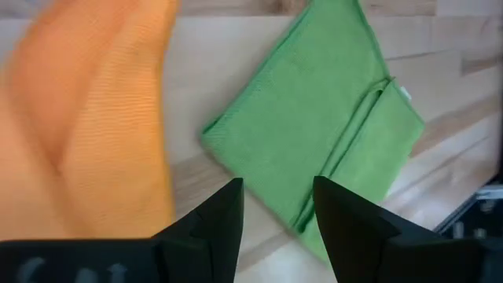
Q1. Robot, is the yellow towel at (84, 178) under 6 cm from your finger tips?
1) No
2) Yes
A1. 1

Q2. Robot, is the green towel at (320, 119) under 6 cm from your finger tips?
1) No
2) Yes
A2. 1

